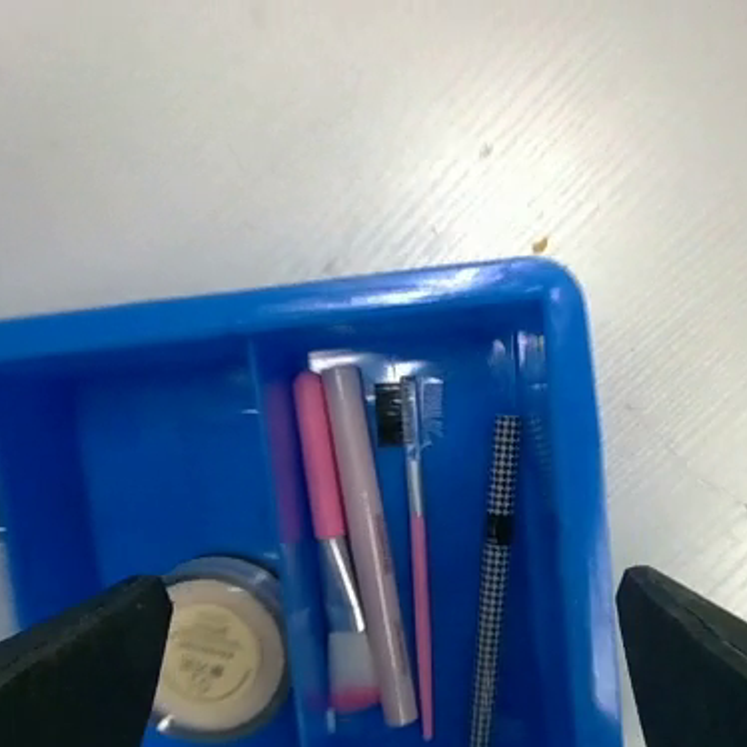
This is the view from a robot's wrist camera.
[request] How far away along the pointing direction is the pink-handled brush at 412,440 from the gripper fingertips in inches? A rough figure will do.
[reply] 4 inches
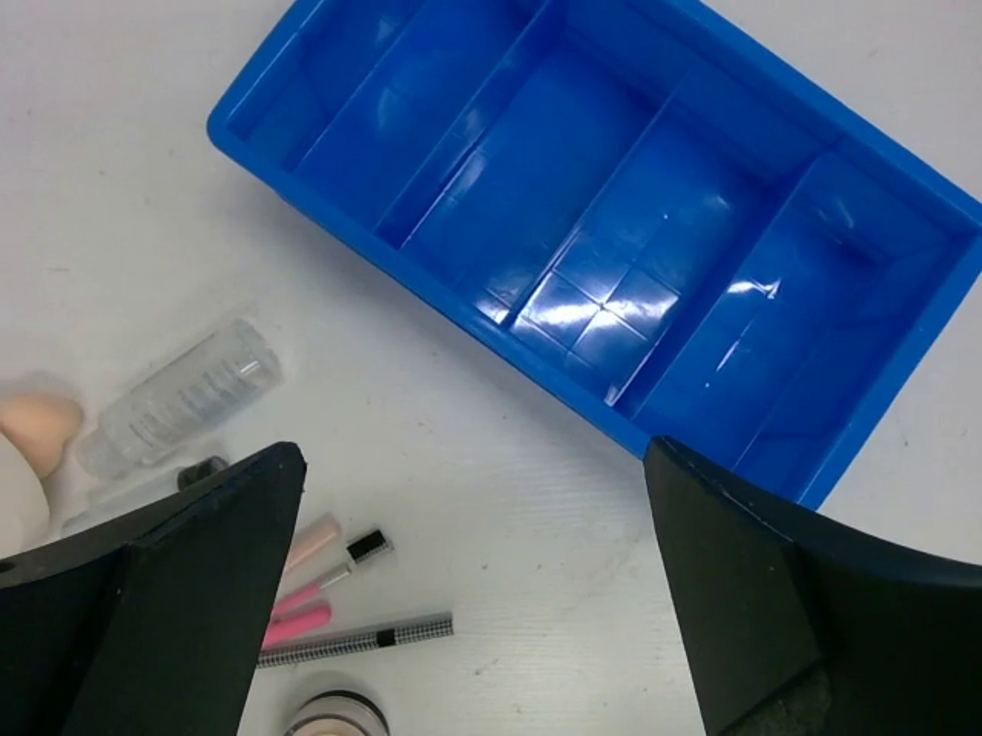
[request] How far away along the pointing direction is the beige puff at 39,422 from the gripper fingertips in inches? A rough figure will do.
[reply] 4 inches
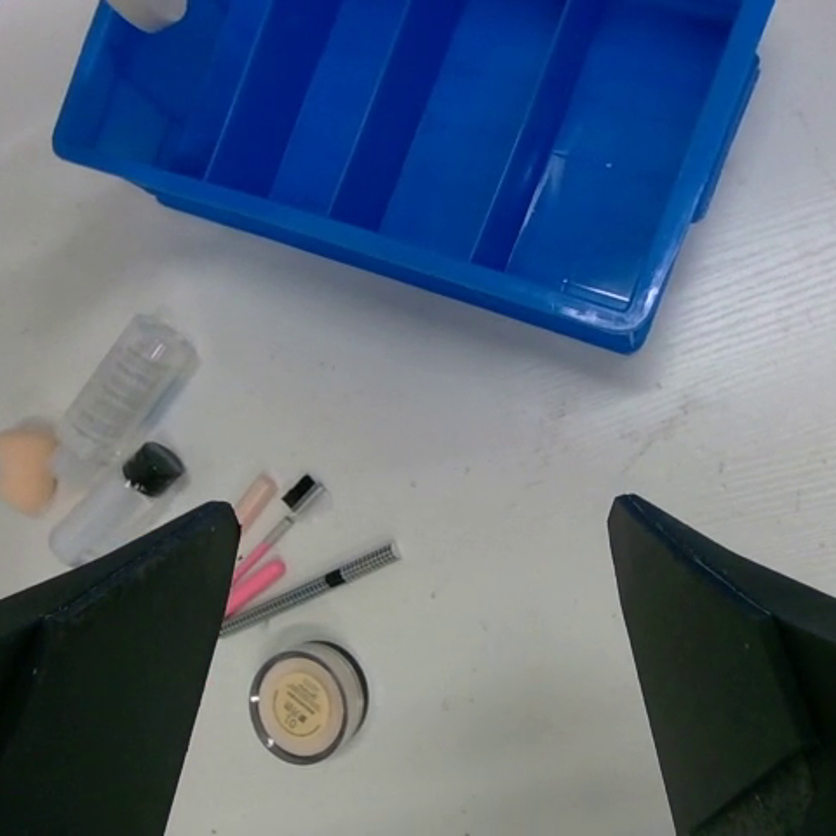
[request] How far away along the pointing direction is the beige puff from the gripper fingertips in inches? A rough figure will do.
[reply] 8 inches
